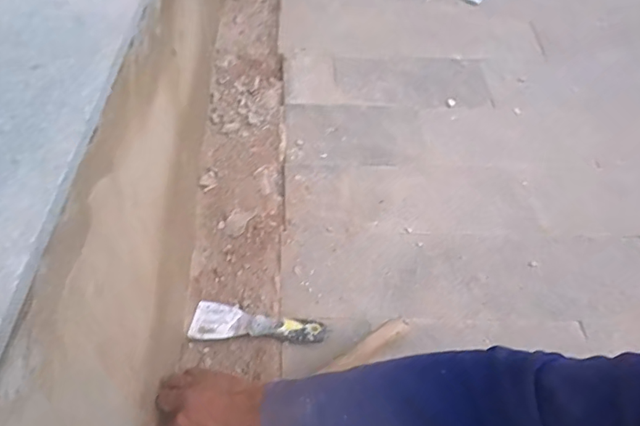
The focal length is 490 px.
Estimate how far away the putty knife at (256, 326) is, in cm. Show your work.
Edges: (190, 321), (326, 331)
Real size across the view ≈ 18.8 cm
Size in the image = √((326 - 190)² + (331 - 321)²) = 136 px
Depth = focal length × real size / size in the image = 490 × 18.8 / 136 = 67.7 cm
